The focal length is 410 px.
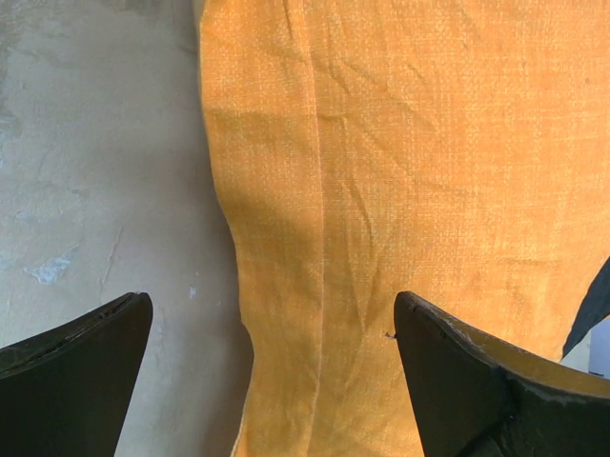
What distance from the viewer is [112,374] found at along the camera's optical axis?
4.46 inches

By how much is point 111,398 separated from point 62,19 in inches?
8.63

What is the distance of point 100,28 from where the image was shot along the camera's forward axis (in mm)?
240

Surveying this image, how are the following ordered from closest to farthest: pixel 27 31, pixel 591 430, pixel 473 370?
pixel 591 430 < pixel 473 370 < pixel 27 31

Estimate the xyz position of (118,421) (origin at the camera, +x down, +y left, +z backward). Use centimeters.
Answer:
(5.7, 5.5, -11.8)

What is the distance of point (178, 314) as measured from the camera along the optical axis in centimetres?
27.7

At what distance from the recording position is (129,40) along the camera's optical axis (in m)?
0.249

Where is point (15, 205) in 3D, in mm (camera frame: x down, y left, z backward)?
(-13, 160, -219)

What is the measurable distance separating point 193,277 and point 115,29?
164mm

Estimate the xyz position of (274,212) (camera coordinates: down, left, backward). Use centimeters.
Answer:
(-0.7, 1.4, -18.4)

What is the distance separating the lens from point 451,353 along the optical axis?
9.7cm

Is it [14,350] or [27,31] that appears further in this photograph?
[27,31]

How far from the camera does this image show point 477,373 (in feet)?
0.274

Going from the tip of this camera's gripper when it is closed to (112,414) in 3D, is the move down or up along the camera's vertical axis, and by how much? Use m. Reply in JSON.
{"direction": "down", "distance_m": 0.027}

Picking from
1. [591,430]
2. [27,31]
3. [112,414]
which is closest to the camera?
[591,430]

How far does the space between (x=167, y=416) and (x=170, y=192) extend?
0.503ft

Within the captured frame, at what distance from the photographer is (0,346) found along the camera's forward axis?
0.714ft

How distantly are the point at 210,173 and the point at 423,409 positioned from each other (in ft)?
0.708

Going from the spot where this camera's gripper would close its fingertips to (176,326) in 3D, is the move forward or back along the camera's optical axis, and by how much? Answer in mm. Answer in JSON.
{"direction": "forward", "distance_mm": 129}

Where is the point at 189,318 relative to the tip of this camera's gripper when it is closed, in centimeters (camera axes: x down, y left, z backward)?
(3.6, 6.8, -13.4)

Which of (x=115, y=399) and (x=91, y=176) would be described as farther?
(x=91, y=176)

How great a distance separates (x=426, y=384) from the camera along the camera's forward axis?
0.373 feet

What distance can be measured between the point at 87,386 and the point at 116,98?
0.199 meters

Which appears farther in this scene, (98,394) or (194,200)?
(194,200)

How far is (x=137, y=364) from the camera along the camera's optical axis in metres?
0.134

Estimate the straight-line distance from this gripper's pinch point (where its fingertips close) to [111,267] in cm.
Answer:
14.9

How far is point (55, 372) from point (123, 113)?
0.663 feet
